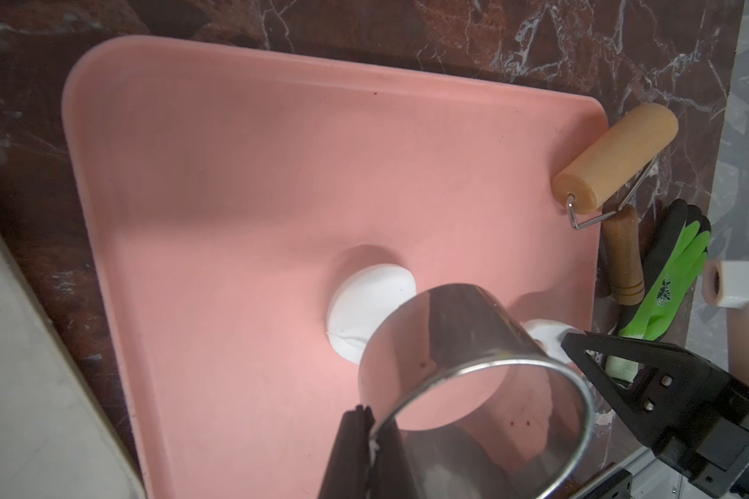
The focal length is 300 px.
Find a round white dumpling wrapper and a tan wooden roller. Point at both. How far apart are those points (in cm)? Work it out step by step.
Round white dumpling wrapper: pixel (370, 306), depth: about 19.7 cm
Tan wooden roller: pixel (616, 159), depth: about 23.6 cm
Gap across the image: about 22.0 cm
Depth gap = 23.6 - 19.7 = 3.9 cm
Total distance = sqrt(gap across the image^2 + depth gap^2) = sqrt(22.0^2 + 3.9^2) = 22.3 cm
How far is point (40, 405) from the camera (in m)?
0.14
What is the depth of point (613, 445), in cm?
41.1
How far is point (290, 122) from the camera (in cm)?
16.4
